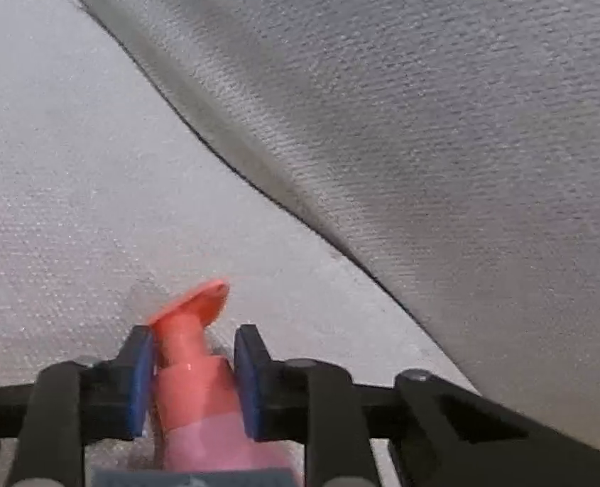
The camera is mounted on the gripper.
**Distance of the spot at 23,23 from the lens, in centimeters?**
Approx. 22.2 centimeters

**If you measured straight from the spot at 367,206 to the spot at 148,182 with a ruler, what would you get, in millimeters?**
Approx. 89 millimeters

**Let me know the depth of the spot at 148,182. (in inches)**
Approx. 8.2 inches

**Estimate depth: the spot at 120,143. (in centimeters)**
Approx. 21.4 centimeters

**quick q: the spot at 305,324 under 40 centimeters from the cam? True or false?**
True

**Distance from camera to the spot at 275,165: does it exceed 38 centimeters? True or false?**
False

